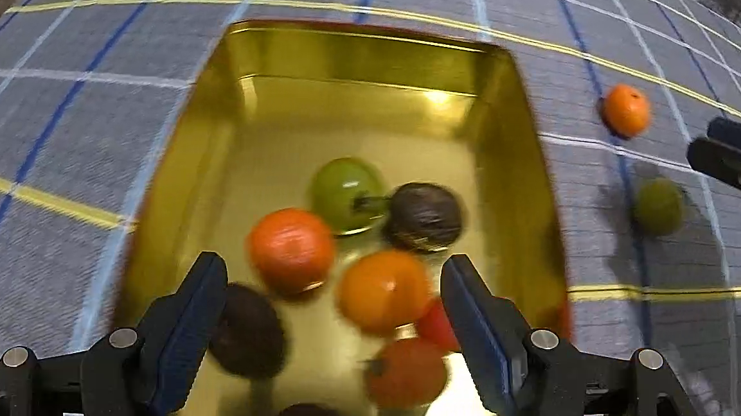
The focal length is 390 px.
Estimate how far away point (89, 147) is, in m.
0.23
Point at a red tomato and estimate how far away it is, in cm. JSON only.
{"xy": [435, 328], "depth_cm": 15.1}
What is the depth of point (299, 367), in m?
0.16
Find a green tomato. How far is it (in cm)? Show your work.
Position in the image: (346, 192)
Edges: (321, 167), (374, 221)
Size in pixels = √((374 − 321)² + (221 − 167)²) = 76 px
Real size ≈ 3.5 cm
Depth = focal length × real size ÷ size in pixels = 390 × 3.5 ÷ 76 = 18.0 cm
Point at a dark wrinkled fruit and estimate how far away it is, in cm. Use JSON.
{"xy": [250, 345], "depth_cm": 14.0}
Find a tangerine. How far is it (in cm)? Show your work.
Position in the image: (289, 244)
Edges: (273, 212), (311, 288)
Size in pixels = √((311 − 273)² + (288 − 212)²) = 85 px
Real size ≈ 3.7 cm
Depth = focal length × real size ÷ size in pixels = 390 × 3.7 ÷ 85 = 17.0 cm
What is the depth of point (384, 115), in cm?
24.3
